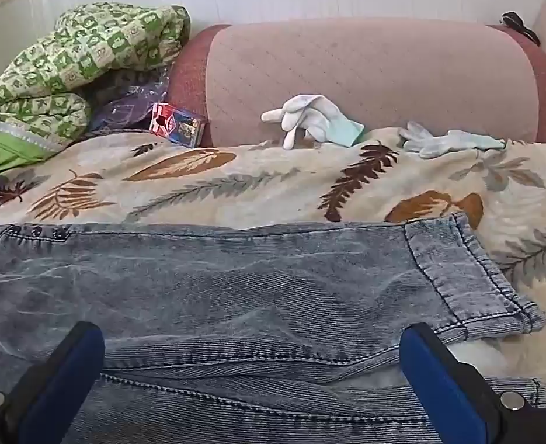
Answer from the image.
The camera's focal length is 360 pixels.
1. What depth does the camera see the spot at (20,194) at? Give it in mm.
Its depth is about 502mm.
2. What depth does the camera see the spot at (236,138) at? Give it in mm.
Its depth is about 626mm.
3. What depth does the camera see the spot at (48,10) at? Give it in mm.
Its depth is about 814mm.
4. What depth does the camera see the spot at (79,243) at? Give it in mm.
Its depth is about 339mm.
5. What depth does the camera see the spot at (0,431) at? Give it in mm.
Its depth is about 50mm.
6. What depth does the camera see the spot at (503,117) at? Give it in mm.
Its depth is about 540mm.
